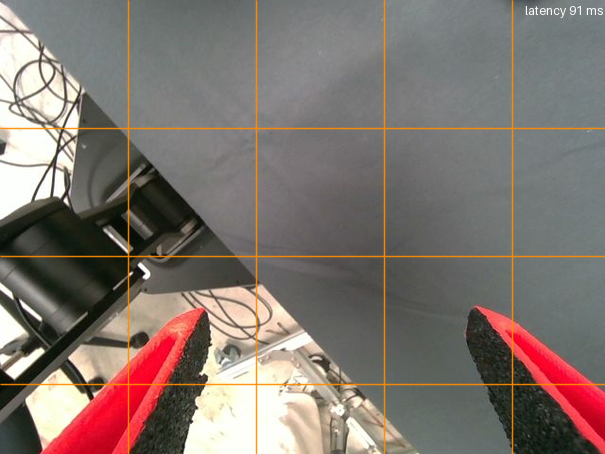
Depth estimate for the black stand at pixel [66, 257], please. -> 456 millimetres
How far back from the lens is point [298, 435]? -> 1233 millimetres
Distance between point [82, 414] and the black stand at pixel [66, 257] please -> 471 millimetres
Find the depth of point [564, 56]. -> 187 millimetres
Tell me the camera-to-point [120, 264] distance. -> 504 millimetres
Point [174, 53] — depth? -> 210 millimetres
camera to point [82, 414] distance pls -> 64 millimetres
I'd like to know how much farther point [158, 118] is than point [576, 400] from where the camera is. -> 159 millimetres
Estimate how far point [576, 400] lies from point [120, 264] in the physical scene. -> 534 millimetres
